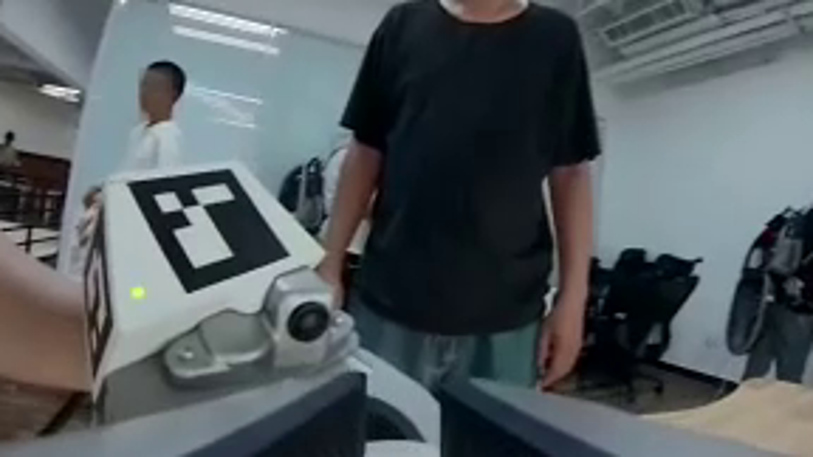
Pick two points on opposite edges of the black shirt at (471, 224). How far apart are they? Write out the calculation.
True span ≈ 57.7 cm
Edges: (471, 23), (471, 334)
Span in the image = 334 − 23 = 311 px
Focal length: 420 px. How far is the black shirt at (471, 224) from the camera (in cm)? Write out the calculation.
Depth = focal length × true span ÷ span in the image = 420 × 57.7 ÷ 311 = 77.9 cm
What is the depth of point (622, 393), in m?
2.67
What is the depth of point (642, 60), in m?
3.54
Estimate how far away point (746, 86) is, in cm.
293.3
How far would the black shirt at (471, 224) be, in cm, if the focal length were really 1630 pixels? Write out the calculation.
Depth = focal length × true span ÷ span in the image = 1630 × 57.7 ÷ 311 = 302.4 cm
